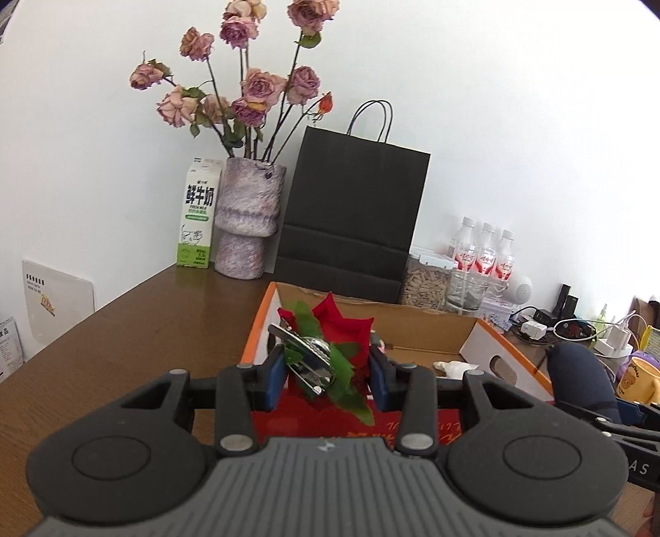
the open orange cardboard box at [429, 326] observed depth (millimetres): 455
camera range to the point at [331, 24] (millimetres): 570
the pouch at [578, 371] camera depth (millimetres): 166
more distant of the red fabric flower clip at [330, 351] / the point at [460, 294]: point at [460, 294]
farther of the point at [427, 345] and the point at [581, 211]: point at [581, 211]
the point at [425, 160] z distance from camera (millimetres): 554
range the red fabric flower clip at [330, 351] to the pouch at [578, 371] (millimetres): 193
